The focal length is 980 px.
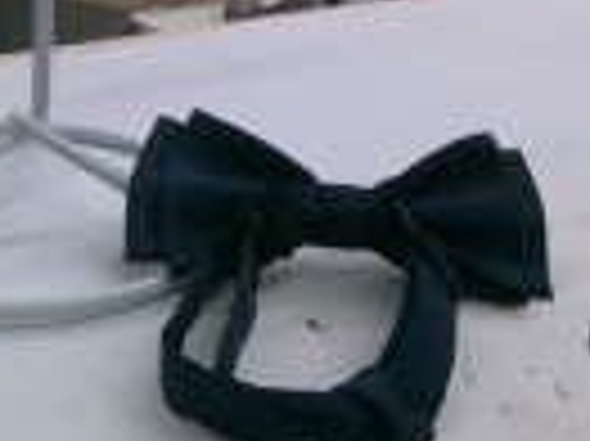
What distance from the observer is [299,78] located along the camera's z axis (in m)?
0.458

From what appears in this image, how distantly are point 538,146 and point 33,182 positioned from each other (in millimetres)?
200

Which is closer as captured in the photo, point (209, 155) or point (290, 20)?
point (209, 155)

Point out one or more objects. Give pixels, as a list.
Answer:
- bow tie (331, 254)

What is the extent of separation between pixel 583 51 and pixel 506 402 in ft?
1.120

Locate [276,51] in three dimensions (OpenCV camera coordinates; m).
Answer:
(-0.010, -0.085, 0.496)

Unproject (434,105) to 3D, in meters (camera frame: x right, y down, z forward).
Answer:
(0.058, -0.050, 0.439)

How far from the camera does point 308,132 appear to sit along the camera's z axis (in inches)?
15.65

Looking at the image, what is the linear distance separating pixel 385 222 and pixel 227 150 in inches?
1.89

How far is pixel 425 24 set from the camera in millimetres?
571

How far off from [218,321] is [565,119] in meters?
0.237

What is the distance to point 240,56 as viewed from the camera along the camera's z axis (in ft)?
1.590

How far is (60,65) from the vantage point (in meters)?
0.445

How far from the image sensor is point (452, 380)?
250 mm

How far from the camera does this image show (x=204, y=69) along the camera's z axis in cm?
45.8

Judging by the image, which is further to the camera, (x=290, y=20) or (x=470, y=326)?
(x=290, y=20)

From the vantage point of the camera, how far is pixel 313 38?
52.6cm
